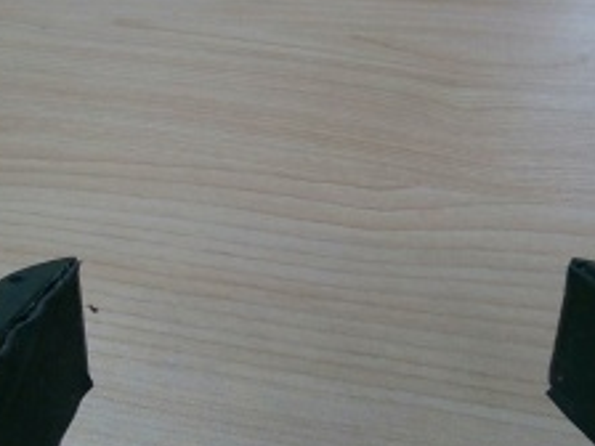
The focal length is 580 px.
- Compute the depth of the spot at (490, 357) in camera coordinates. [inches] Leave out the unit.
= 5.9
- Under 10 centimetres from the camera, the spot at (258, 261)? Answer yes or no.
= no
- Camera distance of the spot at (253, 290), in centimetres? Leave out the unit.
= 16.5
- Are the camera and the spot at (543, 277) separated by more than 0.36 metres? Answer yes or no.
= no
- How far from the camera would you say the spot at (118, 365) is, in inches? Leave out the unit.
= 5.8
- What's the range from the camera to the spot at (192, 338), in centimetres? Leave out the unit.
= 15.4
